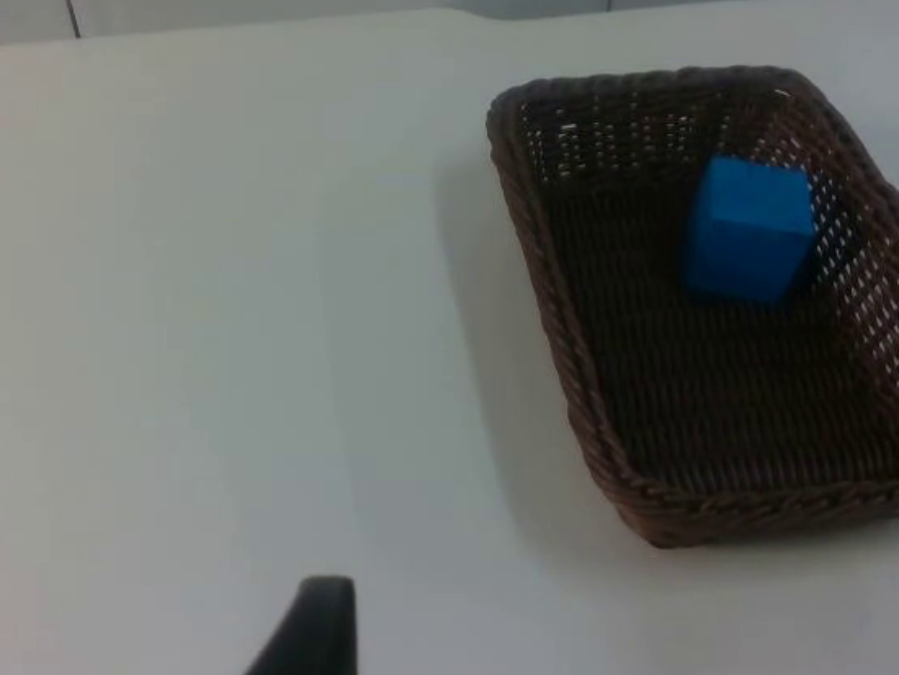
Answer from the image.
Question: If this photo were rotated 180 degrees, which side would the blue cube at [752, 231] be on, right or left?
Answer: Left

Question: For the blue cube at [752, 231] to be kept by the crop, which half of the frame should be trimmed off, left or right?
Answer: Left

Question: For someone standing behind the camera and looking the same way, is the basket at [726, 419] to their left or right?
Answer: Right

